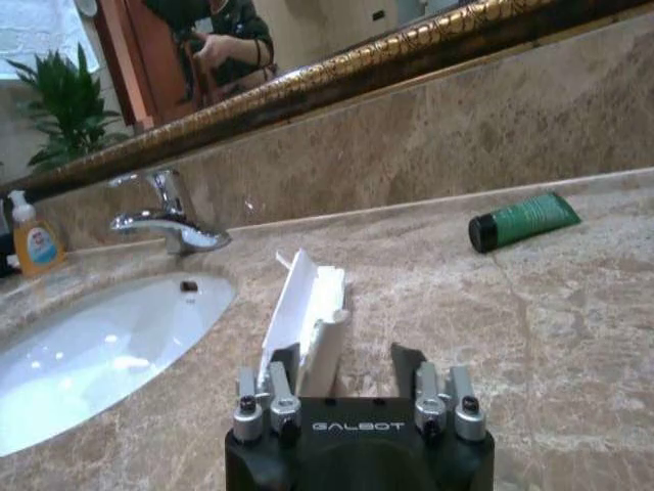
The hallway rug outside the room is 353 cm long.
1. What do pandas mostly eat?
Pandas mostly eat bamboo.
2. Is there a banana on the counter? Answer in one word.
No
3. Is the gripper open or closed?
The gripper is open.
4. For this image, determine the depth of point [160, 378]. (Unit: centimeters) Digits only.
28.8
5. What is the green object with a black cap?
It is a squeeze tube.
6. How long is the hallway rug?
The hallway rug is 353 cm long.
7. Which has more distance from the camera: point [510, 341] or the chrome faucet seen at [170, 213]?
chrome faucet seen at [170, 213]
8. Could you check if the green tube seen at [523, 220] is closer to the camera than 67 cm? Return a boolean.
True
